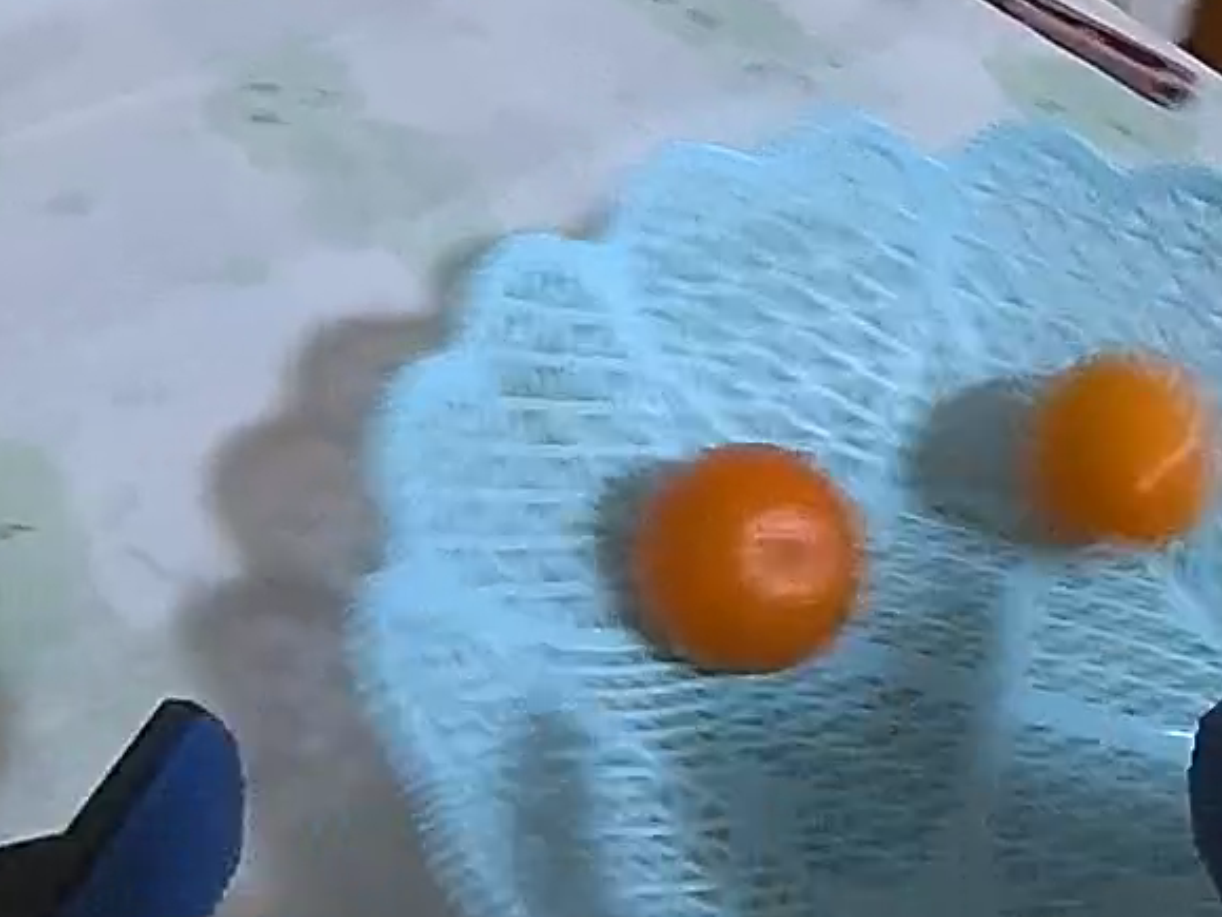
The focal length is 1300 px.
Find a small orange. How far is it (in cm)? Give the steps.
Position in the image: (746, 542)
Opposite edges: (633, 559), (860, 559)
Apparent size = 860 - 633 = 227 px
Real size ≈ 3.9 cm
Depth = focal length · real size / apparent size = 1300 · 3.9 / 227 = 22.3 cm
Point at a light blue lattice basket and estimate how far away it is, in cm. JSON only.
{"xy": [898, 894], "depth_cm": 19.8}
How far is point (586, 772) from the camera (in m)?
0.191
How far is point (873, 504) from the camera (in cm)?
25.8
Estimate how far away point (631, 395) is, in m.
0.242
